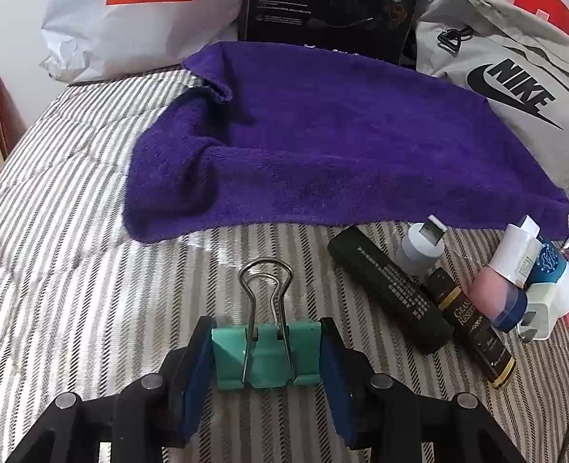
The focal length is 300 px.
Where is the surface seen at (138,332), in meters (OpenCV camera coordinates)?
(-0.065, 0.044, 0.115)

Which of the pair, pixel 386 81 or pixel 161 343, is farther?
pixel 386 81

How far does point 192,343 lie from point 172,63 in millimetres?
306

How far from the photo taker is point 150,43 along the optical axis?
239 mm

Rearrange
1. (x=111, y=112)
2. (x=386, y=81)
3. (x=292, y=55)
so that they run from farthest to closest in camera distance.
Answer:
(x=386, y=81) > (x=292, y=55) > (x=111, y=112)

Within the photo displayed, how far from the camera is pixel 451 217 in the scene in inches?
6.93

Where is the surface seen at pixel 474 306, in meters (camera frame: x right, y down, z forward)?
(0.106, 0.040, 0.137)

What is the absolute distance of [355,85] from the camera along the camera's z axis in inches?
11.34

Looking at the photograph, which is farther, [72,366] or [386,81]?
[386,81]

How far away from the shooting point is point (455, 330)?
0.13 m

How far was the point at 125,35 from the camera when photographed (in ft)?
0.72

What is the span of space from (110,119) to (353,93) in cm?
23.5

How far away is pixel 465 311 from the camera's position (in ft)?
0.44

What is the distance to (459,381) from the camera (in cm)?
11.8

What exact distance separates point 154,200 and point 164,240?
0.094ft

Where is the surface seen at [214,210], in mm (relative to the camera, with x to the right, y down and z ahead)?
(-37, -11, 154)

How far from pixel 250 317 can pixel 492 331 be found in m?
0.13

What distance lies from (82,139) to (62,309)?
0.506ft

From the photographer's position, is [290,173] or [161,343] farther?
[290,173]

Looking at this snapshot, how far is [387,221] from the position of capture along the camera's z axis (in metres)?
0.18

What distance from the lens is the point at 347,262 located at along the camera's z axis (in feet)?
0.48

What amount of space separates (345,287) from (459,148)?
21.5cm

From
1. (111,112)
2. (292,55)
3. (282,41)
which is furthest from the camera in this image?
(282,41)
